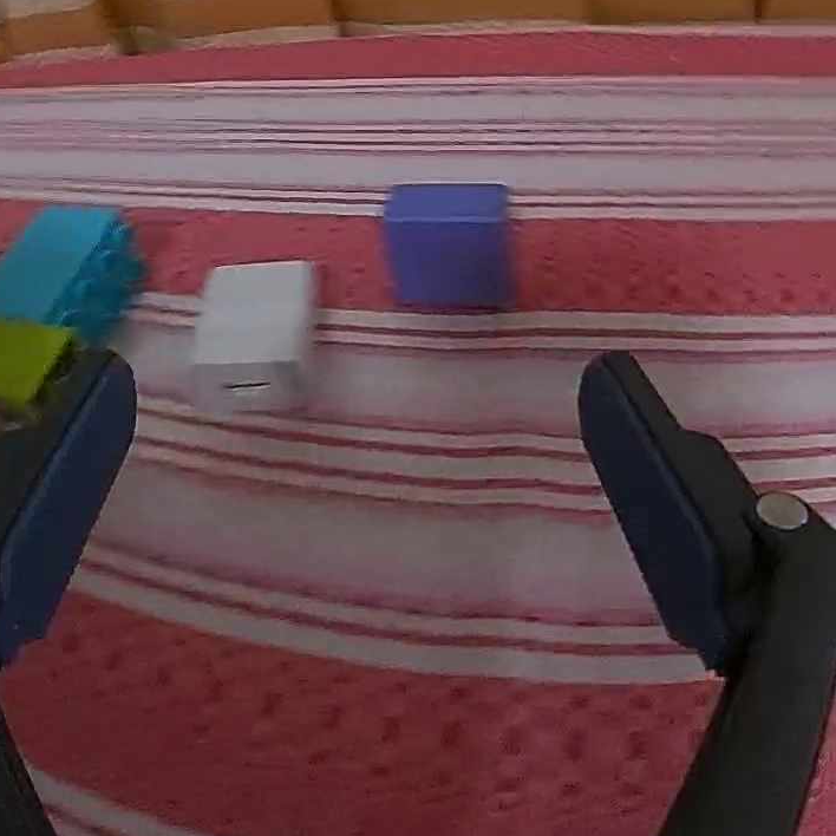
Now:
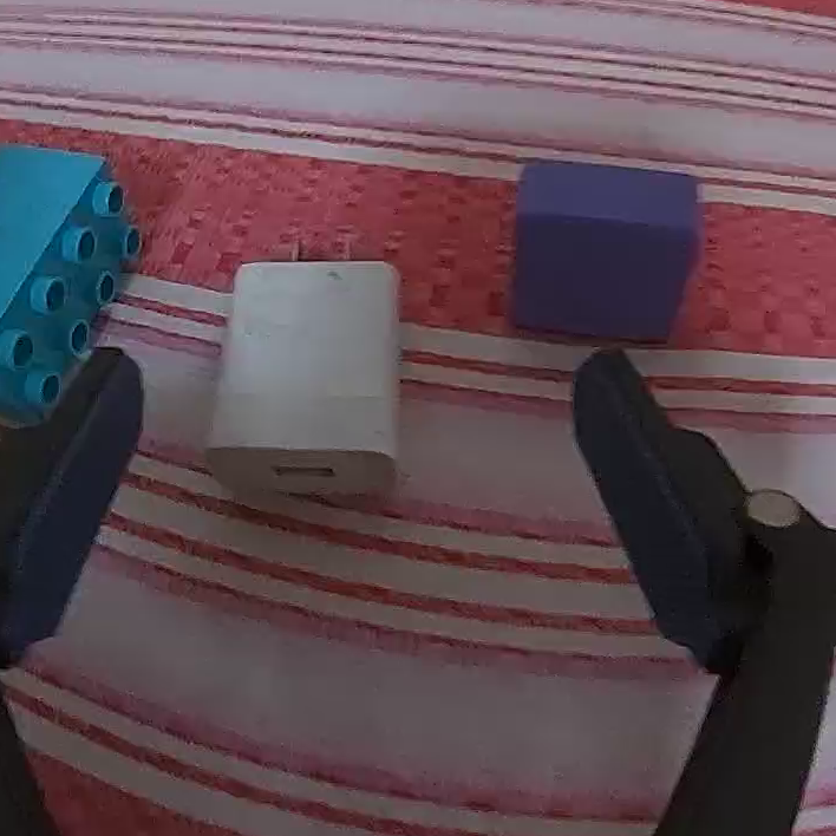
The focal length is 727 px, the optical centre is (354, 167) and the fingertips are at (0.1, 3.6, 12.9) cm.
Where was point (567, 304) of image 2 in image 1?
[429, 284]
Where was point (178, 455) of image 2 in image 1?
[178, 395]
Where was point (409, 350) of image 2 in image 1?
[325, 323]
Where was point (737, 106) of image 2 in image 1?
[592, 151]
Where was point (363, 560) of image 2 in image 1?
[321, 451]
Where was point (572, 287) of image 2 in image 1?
[431, 272]
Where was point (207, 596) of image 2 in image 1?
[214, 483]
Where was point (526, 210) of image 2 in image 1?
[391, 220]
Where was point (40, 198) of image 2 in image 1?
[72, 244]
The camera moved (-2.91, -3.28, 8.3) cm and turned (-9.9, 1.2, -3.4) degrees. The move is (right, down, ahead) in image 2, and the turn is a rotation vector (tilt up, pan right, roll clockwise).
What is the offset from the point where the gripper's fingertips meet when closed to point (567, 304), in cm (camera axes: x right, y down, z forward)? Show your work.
Match in image 1: (429, 284)
Lens distortion: small
With the camera's turn undone = (429, 284) rotated by (9.9, -1.2, 3.4) degrees = (409, 161)
Disparity in x = 409 - 567 = -158 px
Pixels from centre = 409 - 354 = 55 px
Depth = (focal length * move right - pixels from centre * move ahead) / disparity = (727 * (-2.91) - 55 * 8.3) / (-158) = (-2115.57 - 456.5) / (-158) = -2572.07 / (-158) = 16.3 cm
Right of the camera ~ 5.0 cm
Down from the camera ~ 3.2 cm
From the fingertips = (right, down, depth) - fingertips = (5.0, 3.2, 16.3) - (0.1, 3.6, 12.9) = (4.9, -0.4, 3.4) cm
Between the fingers? no
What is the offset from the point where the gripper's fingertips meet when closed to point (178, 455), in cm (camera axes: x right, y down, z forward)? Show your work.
Match in image 1: (178, 395)
Lens distortion: large, but it has little effect on this depth
With the camera's turn undone = (178, 395) rotated by (9.9, -1.2, 3.4) degrees = (159, 253)
Disparity in y = 253 - 455 = -202 px
Pixels from centre = 253 - 167 = 86 px
Depth = (focal length * move down - pixels from centre * move ahead) / disparity = (727 * (-3.28) - 86 * 8.3) / (-202) = (-2384.56 - 713.8) / (-202) = -3098.36 / (-202) = 15.3 cm
Right of the camera ~ -4.0 cm
Down from the camera ~ 6.6 cm
From the fingertips = (right, down, depth) - fingertips = (-4.0, 6.6, 15.3) - (0.1, 3.6, 12.9) = (-4.1, 3.0, 2.4) cm
Between the fingers? no
